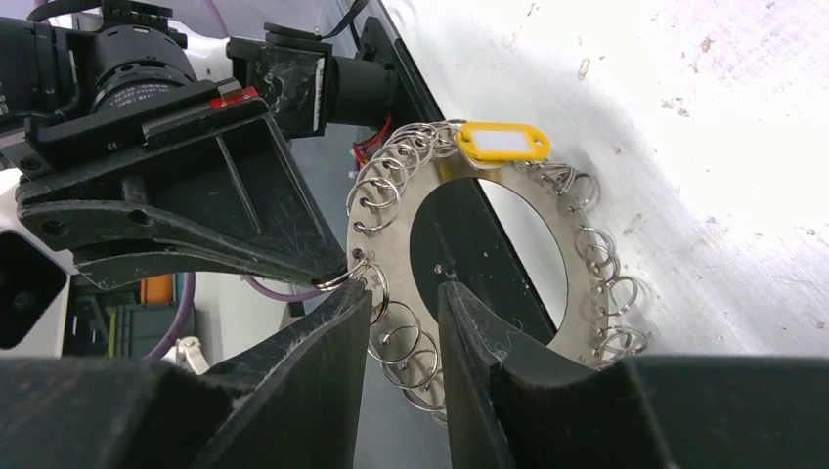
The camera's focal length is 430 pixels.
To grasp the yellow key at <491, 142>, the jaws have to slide right.
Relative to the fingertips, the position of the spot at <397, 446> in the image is lower.
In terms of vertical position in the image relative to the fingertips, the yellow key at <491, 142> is further up.
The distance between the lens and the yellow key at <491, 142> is 20 centimetres.
